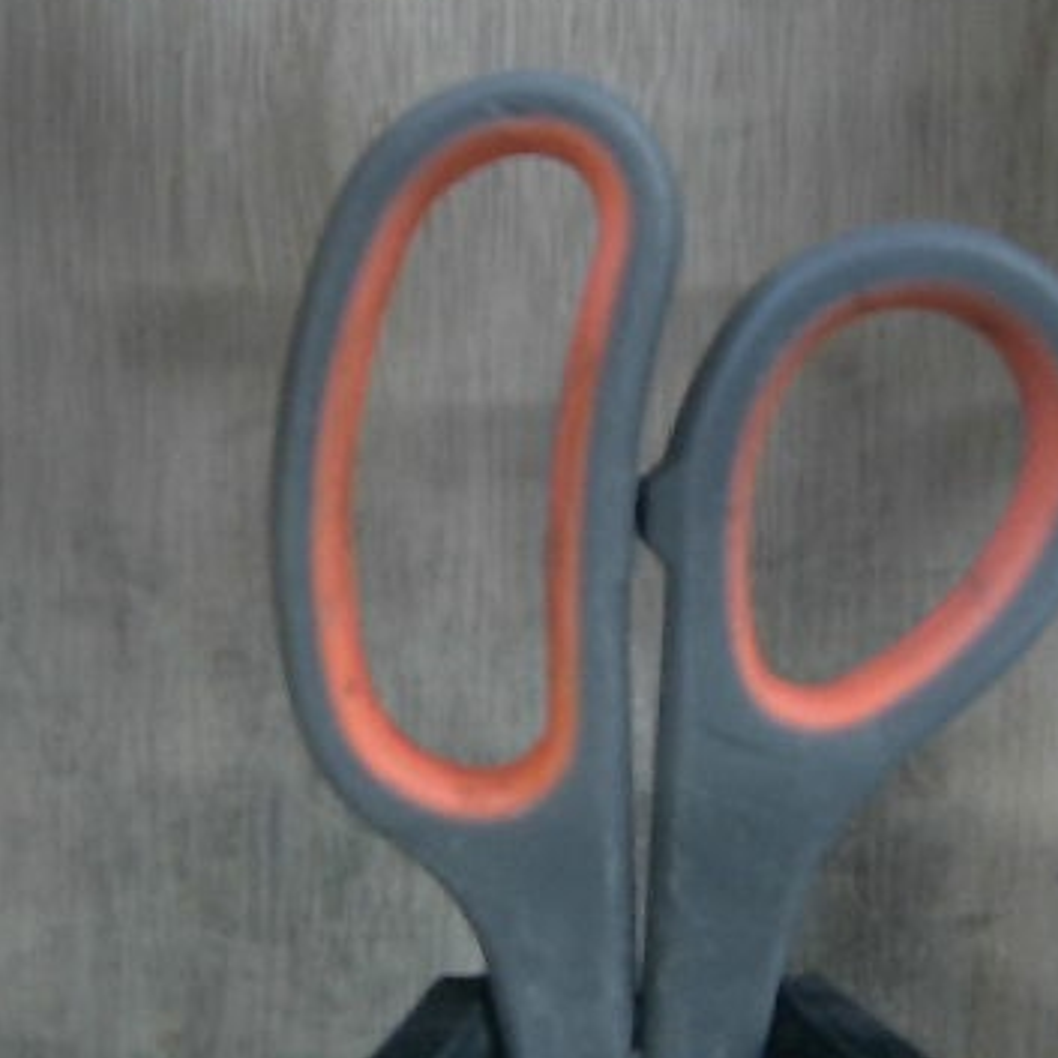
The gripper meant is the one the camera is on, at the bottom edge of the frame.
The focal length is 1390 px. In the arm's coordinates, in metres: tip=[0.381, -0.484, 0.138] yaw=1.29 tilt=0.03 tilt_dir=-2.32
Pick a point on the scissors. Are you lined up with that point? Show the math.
Scissors: pixel (561, 894)
Going straight down, the gripper lands at: (625, 1035)
Gap right in the picture ≈ -0.006 m
Gap up in the picture ≈ 0.025 m
Picture right, in the arm's axes = (cos(yaw), sin(yaw)) = (cos(1.29), sin(1.29)) = (0.277, 0.961)
Picture up, in the arm's axes = (-sin(yaw), cos(yaw)) = (-0.961, 0.277)
Move = gap right × picture right + gap up × picture up = -0.006 × (0.277, 0.961) + 0.025 × (-0.961, 0.277) = (-0.026, 0.001) m
New position = tip + move = (0.381, -0.484) + (-0.026, 0.001) = (0.355, -0.483) m
Distance to move = √((-0.026)² + 0.001²) = 0.026 m
Lined up (within 0.02 m)? 0.026 ≥ 0.02, so no
